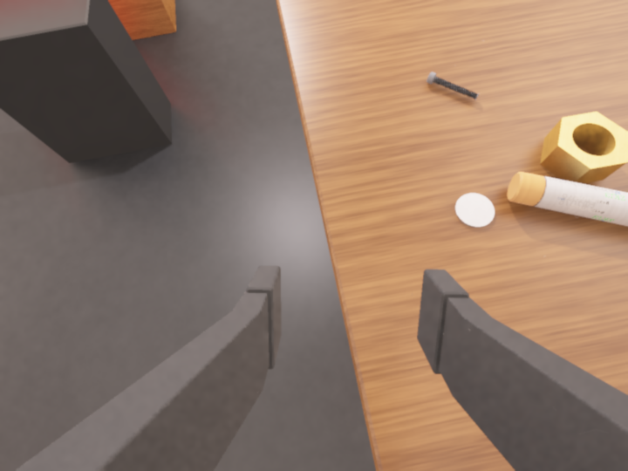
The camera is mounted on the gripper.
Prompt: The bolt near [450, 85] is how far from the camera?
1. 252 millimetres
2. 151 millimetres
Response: 1. 252 millimetres

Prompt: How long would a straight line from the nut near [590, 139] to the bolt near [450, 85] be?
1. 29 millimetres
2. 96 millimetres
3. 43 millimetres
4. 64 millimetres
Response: 2. 96 millimetres

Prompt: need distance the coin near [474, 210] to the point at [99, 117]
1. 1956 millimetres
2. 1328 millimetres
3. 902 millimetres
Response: 2. 1328 millimetres

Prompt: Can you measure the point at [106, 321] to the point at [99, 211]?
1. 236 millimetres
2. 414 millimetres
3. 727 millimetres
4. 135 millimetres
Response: 2. 414 millimetres

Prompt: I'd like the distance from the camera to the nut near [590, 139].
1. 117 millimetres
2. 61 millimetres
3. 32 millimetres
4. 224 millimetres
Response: 4. 224 millimetres

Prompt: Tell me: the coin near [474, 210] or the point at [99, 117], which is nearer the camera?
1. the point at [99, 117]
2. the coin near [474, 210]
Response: 2. the coin near [474, 210]

